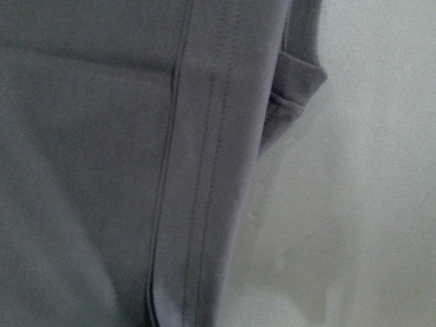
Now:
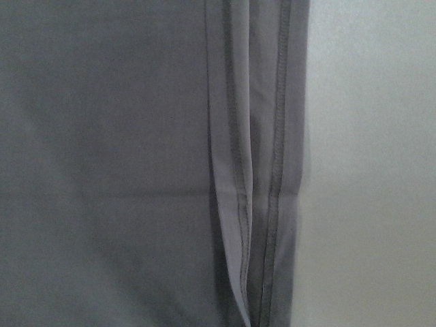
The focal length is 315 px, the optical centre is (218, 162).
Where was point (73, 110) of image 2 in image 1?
out of view
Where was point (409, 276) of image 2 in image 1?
out of view
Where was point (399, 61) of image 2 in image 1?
out of view
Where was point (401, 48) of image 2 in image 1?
out of view
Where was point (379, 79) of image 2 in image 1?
out of view
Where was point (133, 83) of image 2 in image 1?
out of view
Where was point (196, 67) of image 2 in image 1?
out of view
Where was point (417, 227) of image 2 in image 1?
out of view
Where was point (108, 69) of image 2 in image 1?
out of view
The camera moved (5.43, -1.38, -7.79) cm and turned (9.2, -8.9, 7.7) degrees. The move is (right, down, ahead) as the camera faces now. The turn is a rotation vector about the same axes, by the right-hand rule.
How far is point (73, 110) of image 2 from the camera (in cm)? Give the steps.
Match in image 1: out of view, so can't triangulate
Estimated depth ≈ 22.7 cm
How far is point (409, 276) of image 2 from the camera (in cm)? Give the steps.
Match in image 1: out of view, so can't triangulate
Estimated depth ≈ 21.0 cm
